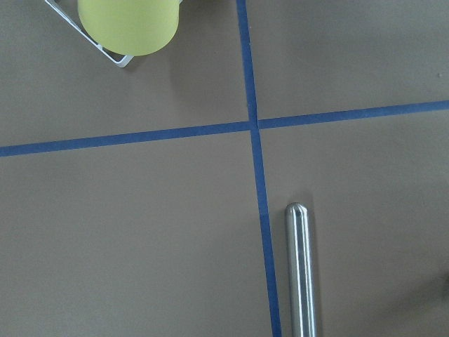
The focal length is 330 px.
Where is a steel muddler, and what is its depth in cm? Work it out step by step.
Position in the image: (301, 274)
Edge pixels: (289, 270), (313, 269)
Span in the image = √((313 − 289)² + (270 − 269)²) = 24 px
Real span ≈ 2.5 cm
Depth = focal length × real span / span in the image = 330 × 2.5 / 24 = 34.4 cm
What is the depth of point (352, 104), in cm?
34.2
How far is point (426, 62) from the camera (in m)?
0.346
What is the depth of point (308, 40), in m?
0.338
